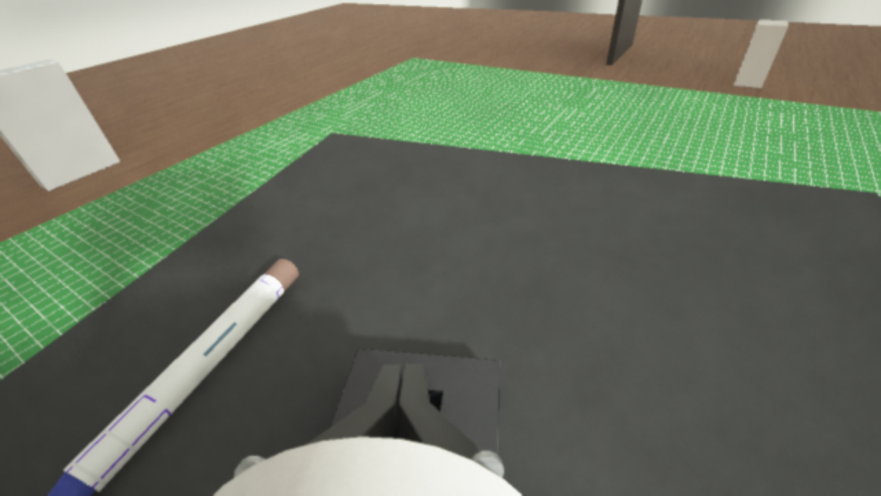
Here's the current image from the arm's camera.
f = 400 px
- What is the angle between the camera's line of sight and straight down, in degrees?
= 51
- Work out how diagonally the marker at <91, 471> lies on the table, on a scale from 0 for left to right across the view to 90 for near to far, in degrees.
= 69
